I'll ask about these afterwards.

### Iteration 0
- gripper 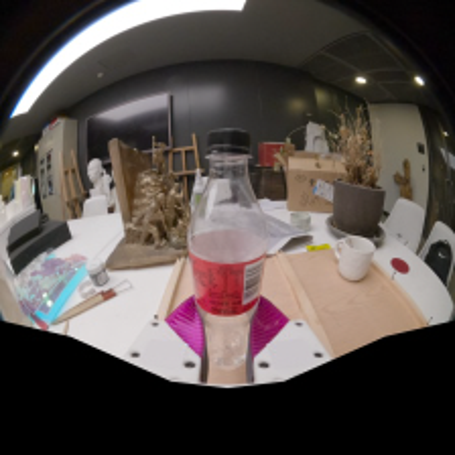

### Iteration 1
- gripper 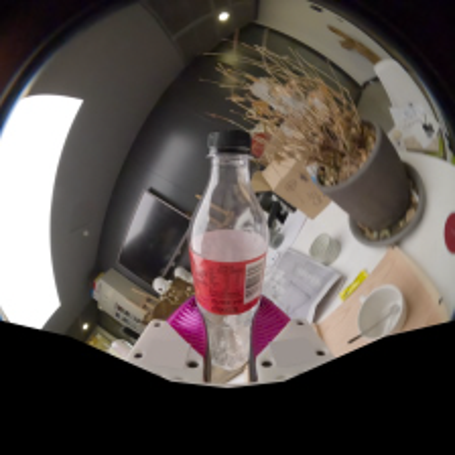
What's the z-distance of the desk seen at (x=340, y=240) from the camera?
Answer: 0.460 metres
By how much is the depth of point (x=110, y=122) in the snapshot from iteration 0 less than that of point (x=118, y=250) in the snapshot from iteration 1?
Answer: 0.939 metres
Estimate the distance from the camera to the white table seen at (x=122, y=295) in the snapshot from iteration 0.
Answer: 0.349 metres
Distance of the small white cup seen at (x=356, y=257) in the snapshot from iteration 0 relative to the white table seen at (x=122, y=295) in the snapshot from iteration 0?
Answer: 0.547 metres
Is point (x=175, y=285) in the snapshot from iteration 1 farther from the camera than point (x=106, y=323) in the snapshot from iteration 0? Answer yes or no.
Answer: Yes
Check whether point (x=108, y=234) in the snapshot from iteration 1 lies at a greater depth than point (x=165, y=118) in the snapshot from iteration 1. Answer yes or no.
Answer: Yes
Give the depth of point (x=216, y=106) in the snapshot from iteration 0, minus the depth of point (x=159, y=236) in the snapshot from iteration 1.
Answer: -0.455 metres
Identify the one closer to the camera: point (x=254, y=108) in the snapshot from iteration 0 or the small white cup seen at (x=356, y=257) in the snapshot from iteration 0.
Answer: The small white cup seen at (x=356, y=257) in the snapshot from iteration 0
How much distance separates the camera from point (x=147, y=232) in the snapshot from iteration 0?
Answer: 0.512 metres
